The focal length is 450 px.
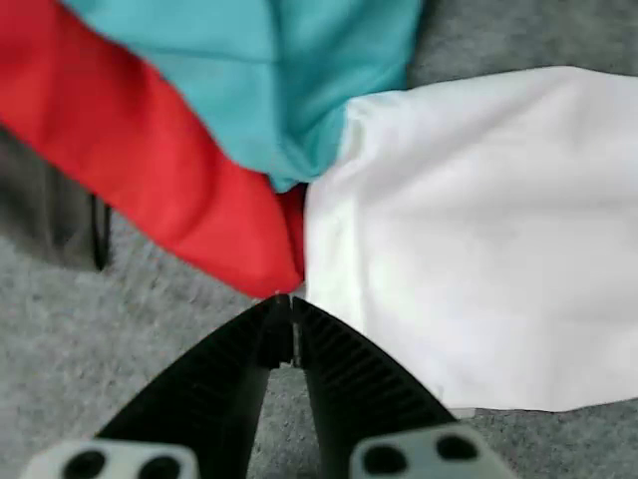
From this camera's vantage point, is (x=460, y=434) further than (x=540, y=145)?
No

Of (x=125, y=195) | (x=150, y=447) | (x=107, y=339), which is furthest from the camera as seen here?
(x=107, y=339)

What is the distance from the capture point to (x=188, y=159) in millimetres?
159

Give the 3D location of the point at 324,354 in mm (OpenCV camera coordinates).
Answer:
(4, 28, 104)

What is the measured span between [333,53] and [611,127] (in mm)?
118

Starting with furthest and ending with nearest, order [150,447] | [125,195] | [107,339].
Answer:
1. [107,339]
2. [125,195]
3. [150,447]

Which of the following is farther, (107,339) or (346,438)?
(107,339)

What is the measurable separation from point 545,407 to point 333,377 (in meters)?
0.170

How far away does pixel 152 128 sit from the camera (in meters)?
0.157

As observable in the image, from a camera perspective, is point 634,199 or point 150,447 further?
point 634,199

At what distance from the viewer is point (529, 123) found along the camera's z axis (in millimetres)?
176

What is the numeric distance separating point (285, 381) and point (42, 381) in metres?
0.110

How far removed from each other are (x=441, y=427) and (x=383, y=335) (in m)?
0.124

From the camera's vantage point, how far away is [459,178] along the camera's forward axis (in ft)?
0.598

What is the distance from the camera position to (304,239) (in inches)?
7.29

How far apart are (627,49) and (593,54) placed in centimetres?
1.3

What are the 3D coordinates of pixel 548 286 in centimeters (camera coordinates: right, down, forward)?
(10.5, 2.3, 19.7)

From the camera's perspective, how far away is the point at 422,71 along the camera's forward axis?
0.557 feet

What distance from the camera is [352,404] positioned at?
0.088 metres

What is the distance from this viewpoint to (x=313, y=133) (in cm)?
15.5

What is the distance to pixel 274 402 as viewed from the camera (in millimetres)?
209

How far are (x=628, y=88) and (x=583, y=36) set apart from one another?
0.028 m

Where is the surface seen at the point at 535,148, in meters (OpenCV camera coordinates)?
(0.090, -0.034, 0.179)
